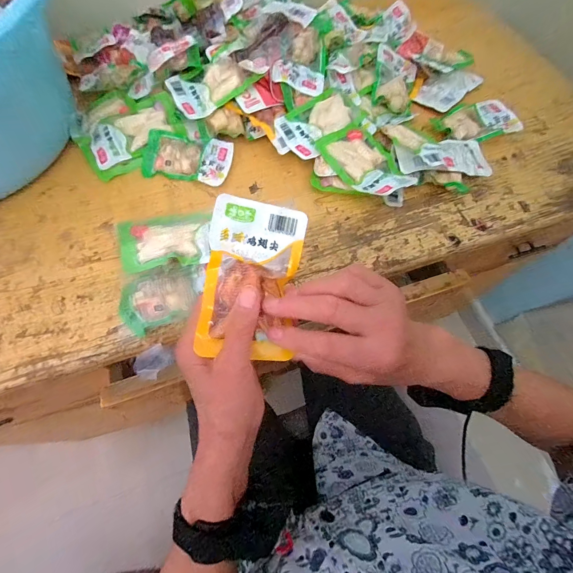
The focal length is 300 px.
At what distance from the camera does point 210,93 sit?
44.8 cm

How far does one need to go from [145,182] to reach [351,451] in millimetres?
524

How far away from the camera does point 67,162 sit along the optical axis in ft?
1.487

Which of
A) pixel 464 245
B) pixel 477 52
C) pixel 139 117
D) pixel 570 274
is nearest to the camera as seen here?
pixel 464 245

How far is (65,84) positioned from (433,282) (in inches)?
23.91

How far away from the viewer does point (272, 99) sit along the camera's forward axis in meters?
0.456

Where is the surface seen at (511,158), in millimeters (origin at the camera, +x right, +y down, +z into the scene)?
(356, -202, 478)

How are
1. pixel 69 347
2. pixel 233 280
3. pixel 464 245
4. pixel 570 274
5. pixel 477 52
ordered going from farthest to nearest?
1. pixel 570 274
2. pixel 477 52
3. pixel 464 245
4. pixel 69 347
5. pixel 233 280

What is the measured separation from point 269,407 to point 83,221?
46.2cm

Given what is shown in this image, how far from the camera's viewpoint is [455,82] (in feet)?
1.716

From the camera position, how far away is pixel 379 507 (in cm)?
30.4

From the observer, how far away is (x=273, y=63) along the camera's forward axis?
0.450 metres

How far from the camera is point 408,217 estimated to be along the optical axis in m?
0.427

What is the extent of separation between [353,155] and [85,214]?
38.2cm

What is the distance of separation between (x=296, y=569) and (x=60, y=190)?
0.537 m

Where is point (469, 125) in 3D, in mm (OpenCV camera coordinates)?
(287, -253, 473)

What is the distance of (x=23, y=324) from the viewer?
1.142 feet

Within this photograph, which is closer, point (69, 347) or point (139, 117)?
point (69, 347)

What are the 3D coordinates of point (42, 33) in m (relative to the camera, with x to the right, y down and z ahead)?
(-0.293, -0.304, 0.363)

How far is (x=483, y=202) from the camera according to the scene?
1.429 feet

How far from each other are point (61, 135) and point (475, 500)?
2.217 feet

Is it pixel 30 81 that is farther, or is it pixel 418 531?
pixel 30 81

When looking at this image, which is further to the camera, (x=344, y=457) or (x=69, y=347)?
(x=344, y=457)
